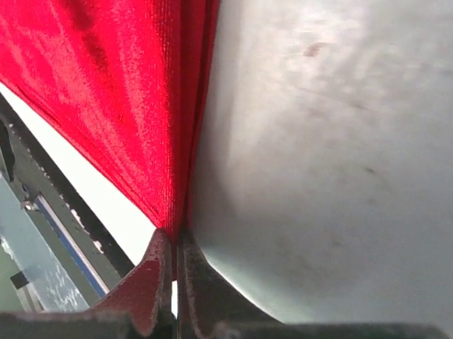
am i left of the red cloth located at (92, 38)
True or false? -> False.
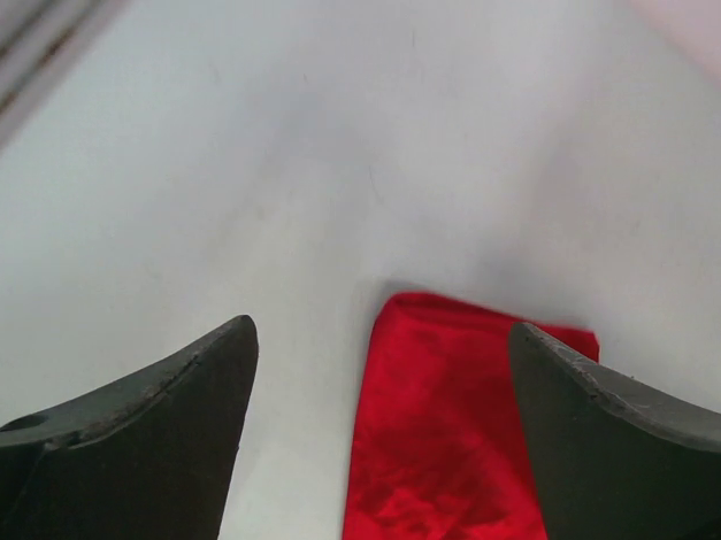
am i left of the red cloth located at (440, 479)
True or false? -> True.
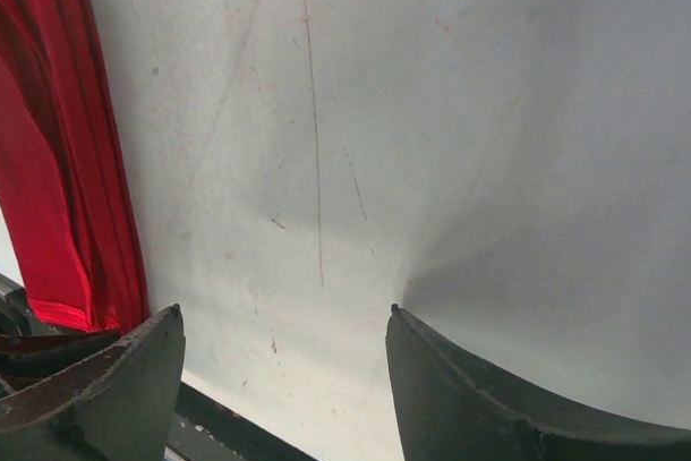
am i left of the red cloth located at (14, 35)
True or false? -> False.
